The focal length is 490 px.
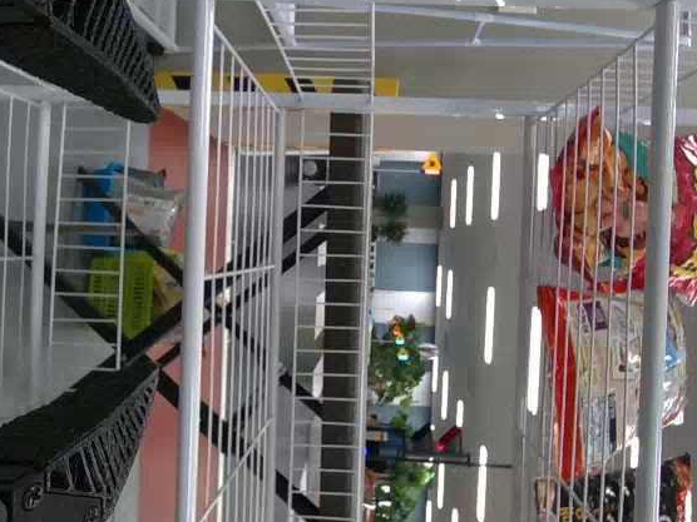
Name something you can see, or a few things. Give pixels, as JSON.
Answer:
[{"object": "top shelf", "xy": [658, 383]}]

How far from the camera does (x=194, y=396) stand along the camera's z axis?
0.26 meters

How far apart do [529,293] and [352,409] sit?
0.729ft

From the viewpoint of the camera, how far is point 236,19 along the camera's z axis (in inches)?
60.73

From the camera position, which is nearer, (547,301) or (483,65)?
(547,301)

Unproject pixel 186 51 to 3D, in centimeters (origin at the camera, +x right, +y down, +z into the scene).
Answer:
(-52.2, -67.5, 155.7)

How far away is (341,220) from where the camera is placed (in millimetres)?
480

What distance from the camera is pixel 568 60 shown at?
147.8 centimetres

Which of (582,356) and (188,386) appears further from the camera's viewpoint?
(582,356)

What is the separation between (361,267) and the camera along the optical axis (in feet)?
1.56

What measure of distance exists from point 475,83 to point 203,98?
1.42 m

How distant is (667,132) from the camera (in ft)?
0.76

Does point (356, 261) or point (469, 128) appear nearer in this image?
point (356, 261)

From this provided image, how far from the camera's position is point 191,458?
0.849 ft

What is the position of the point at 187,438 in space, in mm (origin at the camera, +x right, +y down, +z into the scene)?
(-83, 92, 257)

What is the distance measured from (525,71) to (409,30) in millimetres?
383

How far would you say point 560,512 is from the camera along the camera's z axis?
375 millimetres

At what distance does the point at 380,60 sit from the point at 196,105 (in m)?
1.40
